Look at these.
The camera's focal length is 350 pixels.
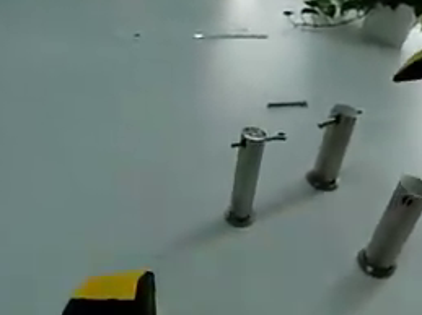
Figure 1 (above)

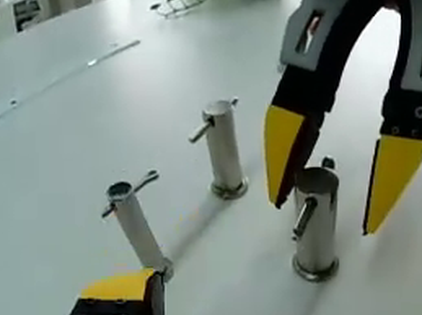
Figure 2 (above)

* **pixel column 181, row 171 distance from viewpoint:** 0.271 metres
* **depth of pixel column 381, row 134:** 0.137 metres
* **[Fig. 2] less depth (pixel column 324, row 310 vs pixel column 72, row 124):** pixel column 324, row 310
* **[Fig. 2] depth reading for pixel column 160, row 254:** 0.187 metres
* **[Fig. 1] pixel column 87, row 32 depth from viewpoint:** 0.491 metres
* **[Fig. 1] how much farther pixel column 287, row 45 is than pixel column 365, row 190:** 0.330 metres
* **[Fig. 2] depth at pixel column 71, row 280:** 0.197 metres
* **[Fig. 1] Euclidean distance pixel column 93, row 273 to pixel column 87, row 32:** 0.423 metres
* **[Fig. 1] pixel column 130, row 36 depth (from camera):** 0.497 metres
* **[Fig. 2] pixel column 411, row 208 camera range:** 0.198 metres
